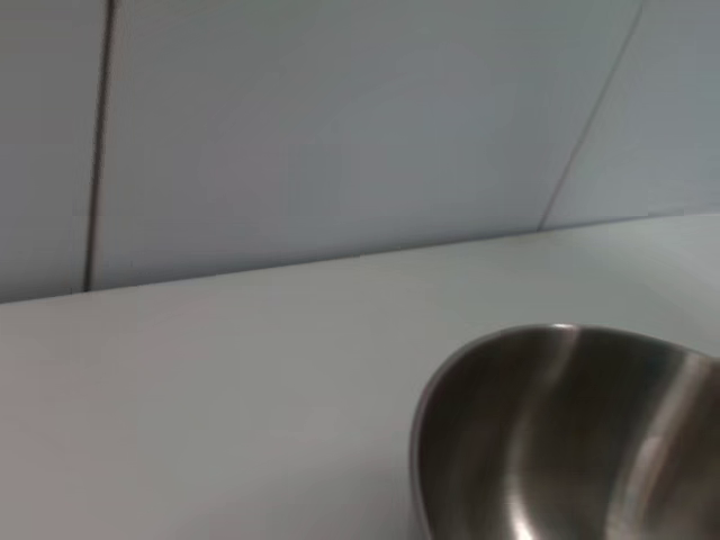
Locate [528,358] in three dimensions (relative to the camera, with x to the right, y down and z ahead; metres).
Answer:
(0.079, 0.039, 0.310)

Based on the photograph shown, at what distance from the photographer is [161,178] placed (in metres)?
0.39

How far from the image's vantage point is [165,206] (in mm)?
398

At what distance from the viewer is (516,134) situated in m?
0.53

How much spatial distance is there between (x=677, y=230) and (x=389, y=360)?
0.45 m

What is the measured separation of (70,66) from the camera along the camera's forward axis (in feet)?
1.10

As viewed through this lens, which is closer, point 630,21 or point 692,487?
point 692,487

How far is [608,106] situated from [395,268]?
0.23m

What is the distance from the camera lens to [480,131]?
0.50 meters

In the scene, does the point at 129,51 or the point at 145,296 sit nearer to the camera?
the point at 129,51

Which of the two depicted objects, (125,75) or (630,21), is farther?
(630,21)

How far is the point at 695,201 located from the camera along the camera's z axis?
29.44 inches

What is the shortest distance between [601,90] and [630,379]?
314 mm

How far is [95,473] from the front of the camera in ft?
0.95

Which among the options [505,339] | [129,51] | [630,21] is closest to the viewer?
[505,339]

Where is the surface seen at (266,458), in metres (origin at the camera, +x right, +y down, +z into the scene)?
(-0.040, 0.086, 0.317)

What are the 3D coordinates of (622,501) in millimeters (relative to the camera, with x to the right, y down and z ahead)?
(125, 106, 320)

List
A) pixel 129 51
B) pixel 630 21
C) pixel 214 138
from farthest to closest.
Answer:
pixel 630 21, pixel 214 138, pixel 129 51

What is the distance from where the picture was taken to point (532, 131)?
53.4 cm

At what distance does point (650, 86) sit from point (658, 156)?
0.09 m

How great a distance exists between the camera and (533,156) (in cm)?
55.3

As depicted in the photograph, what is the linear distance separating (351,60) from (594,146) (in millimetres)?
276
